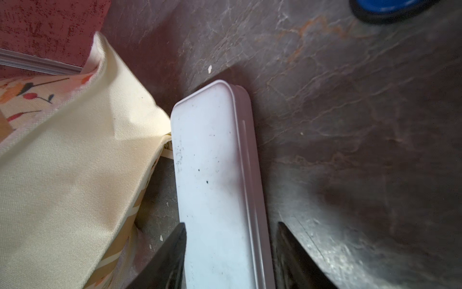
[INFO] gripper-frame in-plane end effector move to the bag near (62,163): Left by 6 in, up by 0 in.
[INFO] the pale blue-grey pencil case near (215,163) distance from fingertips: 2 in.
